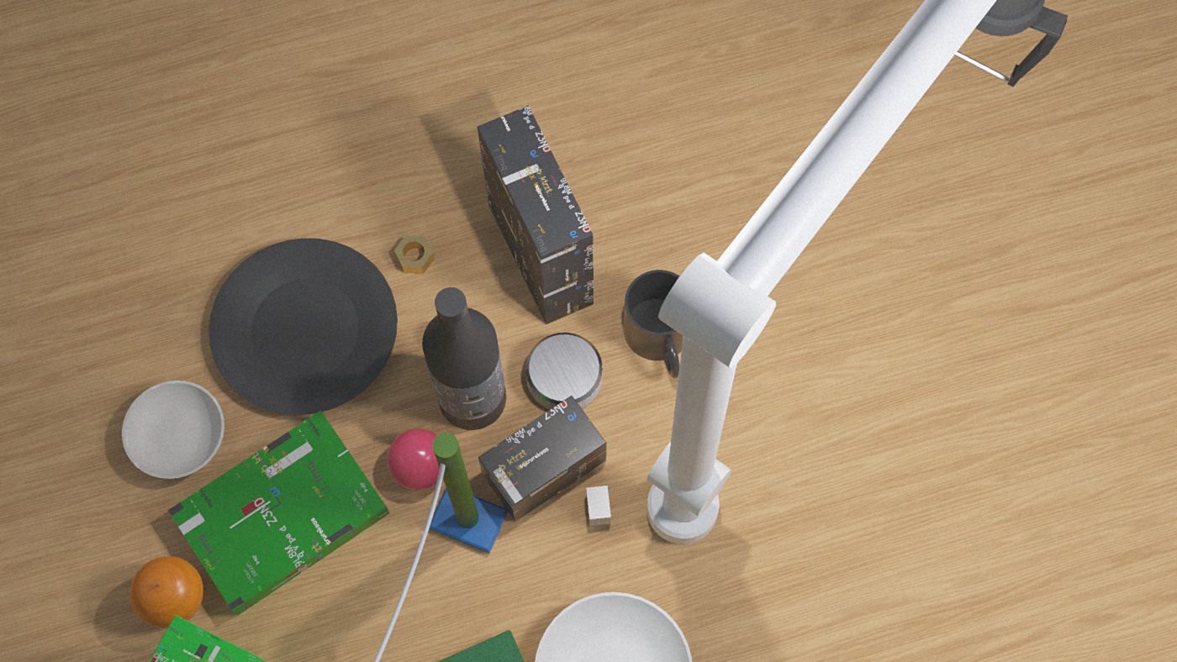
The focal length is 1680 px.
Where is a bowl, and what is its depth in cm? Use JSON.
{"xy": [172, 429], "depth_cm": 185.5}
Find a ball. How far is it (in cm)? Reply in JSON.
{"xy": [414, 459], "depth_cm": 177.8}
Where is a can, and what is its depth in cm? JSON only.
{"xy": [564, 370], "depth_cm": 184.3}
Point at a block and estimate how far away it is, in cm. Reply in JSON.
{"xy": [599, 506], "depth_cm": 179.5}
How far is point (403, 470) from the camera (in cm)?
178.2
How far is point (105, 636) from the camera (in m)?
1.78
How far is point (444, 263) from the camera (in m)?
1.93
